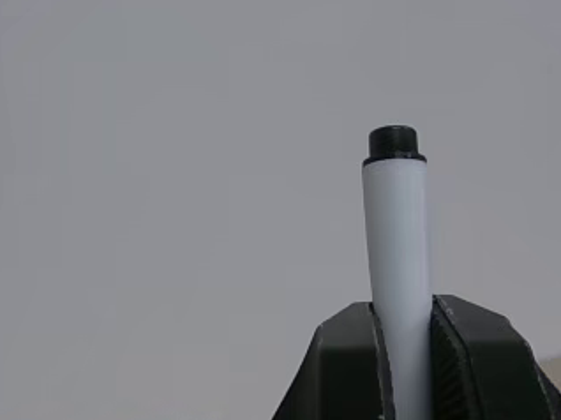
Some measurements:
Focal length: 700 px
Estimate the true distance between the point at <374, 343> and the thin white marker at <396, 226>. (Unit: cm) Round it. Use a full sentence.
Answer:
The real-world distance between the point at <374, 343> and the thin white marker at <396, 226> is approximately 2 centimeters.
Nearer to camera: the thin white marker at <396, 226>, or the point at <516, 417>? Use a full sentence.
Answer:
Checking the thin white marker at <396, 226> against the point at <516, 417>, the one with less depth is the point at <516, 417>.
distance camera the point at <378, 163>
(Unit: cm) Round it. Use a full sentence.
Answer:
Looking through the camera, the point at <378, 163> is about 9 centimeters away.
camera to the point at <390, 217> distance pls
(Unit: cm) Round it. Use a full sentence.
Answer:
The point at <390, 217> has a depth from the camera of 9 centimeters.
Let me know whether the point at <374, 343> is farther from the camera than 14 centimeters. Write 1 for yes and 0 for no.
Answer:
0
